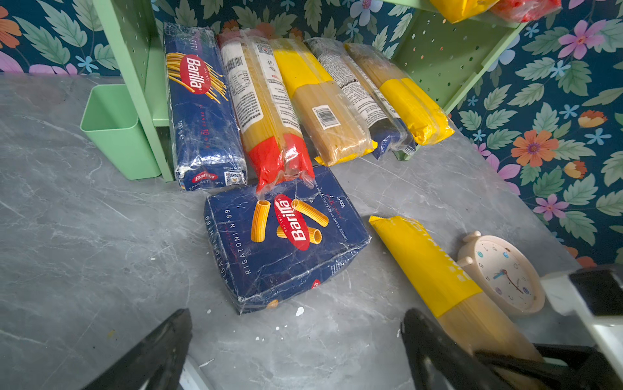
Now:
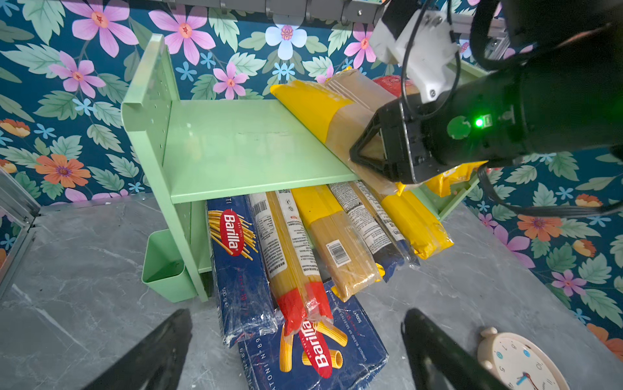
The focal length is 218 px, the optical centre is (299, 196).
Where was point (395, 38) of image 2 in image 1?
out of view
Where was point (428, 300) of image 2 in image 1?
[414, 208]
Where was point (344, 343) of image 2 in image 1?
[324, 224]
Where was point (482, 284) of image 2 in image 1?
[469, 200]
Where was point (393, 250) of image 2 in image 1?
[389, 124]
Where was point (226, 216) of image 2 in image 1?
[189, 59]
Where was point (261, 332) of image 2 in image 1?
[227, 179]
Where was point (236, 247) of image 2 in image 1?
[199, 87]
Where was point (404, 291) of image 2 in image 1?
[391, 197]
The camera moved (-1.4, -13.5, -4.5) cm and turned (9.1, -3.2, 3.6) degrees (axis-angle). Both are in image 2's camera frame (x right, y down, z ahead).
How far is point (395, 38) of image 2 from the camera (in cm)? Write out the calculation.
Match in image 1: out of view, so can't triangulate
Estimated depth ≈ 18.0 cm
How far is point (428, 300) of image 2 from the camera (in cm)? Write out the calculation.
Match in image 1: (414, 208)
Lens distortion: small, but non-square pixels can throw off triangulation
Estimated depth ≈ 47.5 cm
